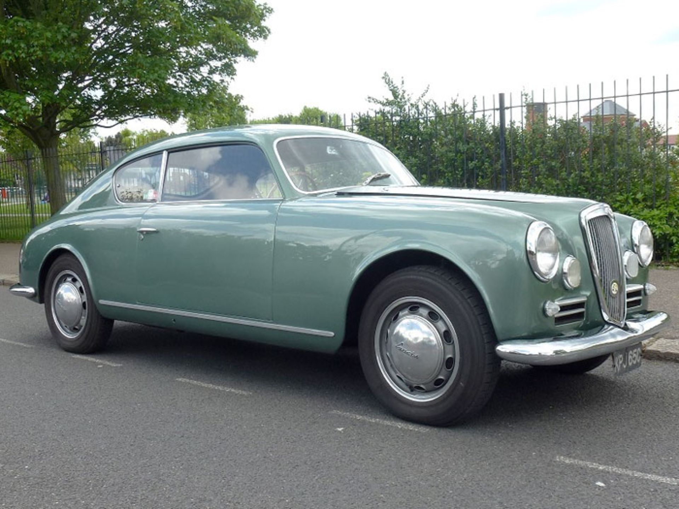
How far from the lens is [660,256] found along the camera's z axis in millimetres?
9789

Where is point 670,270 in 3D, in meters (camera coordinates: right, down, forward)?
(4.04, 0.20, 9.13)

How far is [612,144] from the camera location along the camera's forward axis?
10125mm

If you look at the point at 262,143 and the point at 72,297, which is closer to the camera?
the point at 262,143

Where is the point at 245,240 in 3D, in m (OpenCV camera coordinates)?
(-0.57, -0.09, 4.58)

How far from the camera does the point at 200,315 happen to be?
484cm

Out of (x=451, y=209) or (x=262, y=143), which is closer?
(x=451, y=209)

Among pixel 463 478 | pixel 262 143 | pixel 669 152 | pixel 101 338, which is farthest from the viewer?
pixel 669 152

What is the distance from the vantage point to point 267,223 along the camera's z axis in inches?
178

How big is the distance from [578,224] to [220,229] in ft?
7.12

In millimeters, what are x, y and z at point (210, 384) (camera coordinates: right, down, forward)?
(-841, 852, 4891)

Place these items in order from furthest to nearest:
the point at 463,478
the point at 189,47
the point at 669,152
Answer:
1. the point at 189,47
2. the point at 669,152
3. the point at 463,478

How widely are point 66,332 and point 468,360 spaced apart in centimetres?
363

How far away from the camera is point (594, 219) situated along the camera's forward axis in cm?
401

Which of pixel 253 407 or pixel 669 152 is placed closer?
pixel 253 407

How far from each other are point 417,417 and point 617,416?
1.10 meters

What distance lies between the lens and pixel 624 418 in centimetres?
396

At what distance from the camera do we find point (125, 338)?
6.50 meters

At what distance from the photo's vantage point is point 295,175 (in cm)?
471

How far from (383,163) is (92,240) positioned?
2265 millimetres

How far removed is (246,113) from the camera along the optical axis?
23.1 m

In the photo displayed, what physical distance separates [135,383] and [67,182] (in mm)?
14780

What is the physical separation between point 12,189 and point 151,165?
50.8 ft
